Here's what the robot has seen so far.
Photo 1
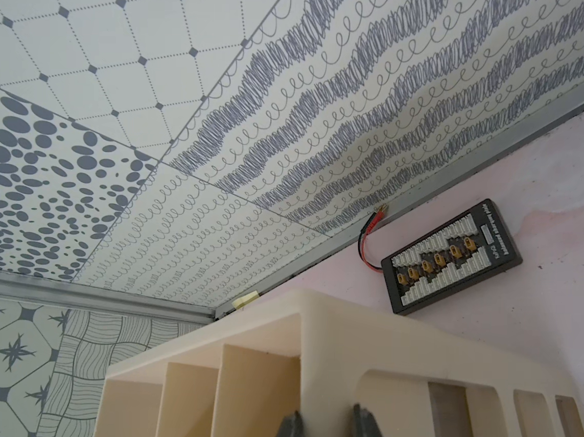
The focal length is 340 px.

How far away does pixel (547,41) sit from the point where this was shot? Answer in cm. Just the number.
29.3

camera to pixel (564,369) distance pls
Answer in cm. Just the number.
25.6

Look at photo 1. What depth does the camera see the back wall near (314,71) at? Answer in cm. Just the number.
31.5

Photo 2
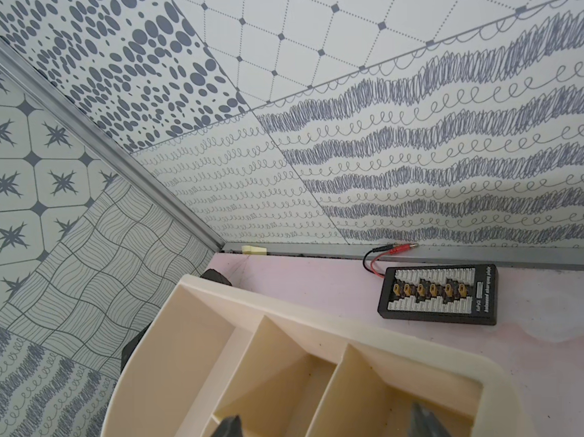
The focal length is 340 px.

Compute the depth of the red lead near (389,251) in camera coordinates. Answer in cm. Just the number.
53.1

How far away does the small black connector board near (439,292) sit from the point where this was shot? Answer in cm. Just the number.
40.6

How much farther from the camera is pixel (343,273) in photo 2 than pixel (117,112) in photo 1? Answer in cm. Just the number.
19.7

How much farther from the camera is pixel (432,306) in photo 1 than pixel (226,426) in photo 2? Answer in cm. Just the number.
27.6

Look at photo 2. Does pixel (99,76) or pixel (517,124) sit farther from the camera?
pixel (99,76)

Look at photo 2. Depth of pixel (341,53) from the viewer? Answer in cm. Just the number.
33.7

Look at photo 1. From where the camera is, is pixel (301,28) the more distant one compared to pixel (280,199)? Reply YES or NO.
NO

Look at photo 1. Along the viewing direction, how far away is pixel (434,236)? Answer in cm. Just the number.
36.9

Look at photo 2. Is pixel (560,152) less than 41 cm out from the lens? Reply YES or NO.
YES

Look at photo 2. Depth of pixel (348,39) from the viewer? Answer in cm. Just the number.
32.3

